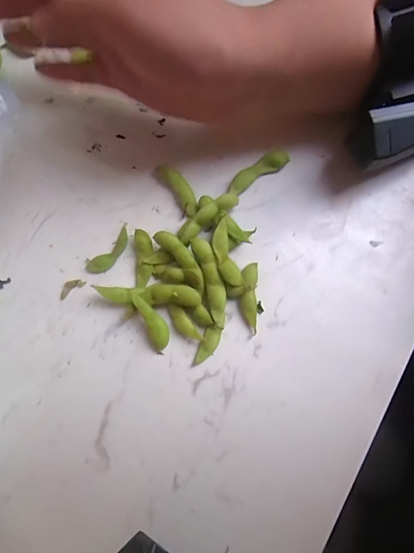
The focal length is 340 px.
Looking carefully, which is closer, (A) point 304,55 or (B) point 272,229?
(A) point 304,55

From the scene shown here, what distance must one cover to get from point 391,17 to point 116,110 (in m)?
0.188

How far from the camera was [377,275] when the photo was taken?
0.238 m

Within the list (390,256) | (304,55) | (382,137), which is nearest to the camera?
(304,55)

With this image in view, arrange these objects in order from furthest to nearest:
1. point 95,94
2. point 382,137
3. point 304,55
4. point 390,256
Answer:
point 95,94, point 390,256, point 382,137, point 304,55

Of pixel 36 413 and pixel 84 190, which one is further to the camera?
pixel 84 190

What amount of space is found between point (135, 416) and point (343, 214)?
200mm

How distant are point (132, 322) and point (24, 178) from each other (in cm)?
13.4

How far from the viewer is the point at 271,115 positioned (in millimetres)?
231

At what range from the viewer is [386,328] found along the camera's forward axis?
231 millimetres

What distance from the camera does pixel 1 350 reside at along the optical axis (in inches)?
9.19

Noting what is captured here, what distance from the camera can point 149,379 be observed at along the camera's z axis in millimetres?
228

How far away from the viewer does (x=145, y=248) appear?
9.35 inches

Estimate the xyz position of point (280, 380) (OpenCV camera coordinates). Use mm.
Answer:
(48, 68, 225)

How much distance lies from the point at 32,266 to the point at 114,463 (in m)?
0.144

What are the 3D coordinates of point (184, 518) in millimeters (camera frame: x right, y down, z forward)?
(-14, 150, 211)

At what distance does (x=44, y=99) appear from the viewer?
0.888 ft

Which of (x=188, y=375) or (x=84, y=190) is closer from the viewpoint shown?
(x=188, y=375)

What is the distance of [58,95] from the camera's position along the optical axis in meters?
0.271

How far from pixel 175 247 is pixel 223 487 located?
156 millimetres

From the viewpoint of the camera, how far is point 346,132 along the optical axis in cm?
24.0

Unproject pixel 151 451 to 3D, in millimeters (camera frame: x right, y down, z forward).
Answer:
(-36, 113, 220)

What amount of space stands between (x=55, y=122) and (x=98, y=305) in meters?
0.146
